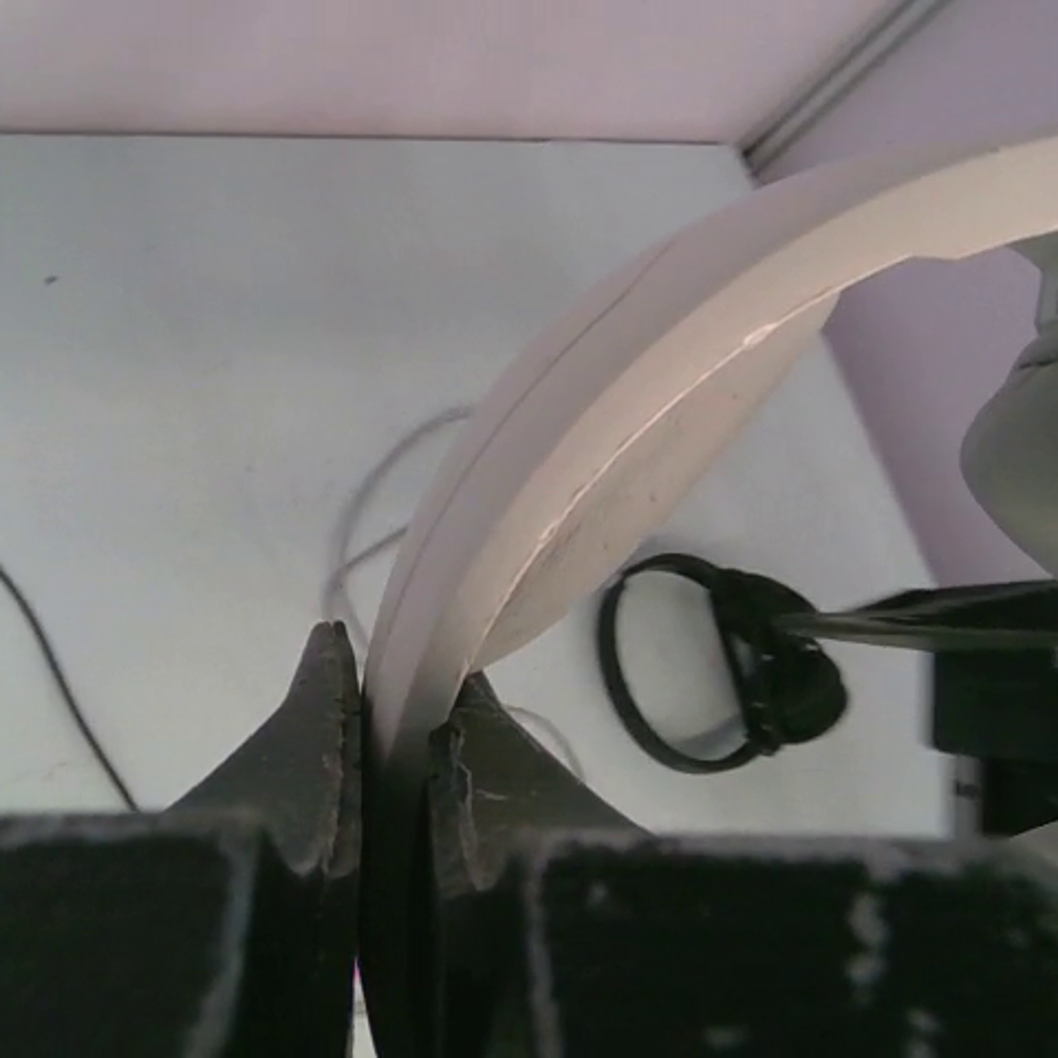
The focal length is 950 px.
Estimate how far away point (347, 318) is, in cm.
65.8
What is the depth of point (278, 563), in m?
0.578
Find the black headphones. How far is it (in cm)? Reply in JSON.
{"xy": [790, 684], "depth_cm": 66.8}
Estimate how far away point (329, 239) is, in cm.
67.5
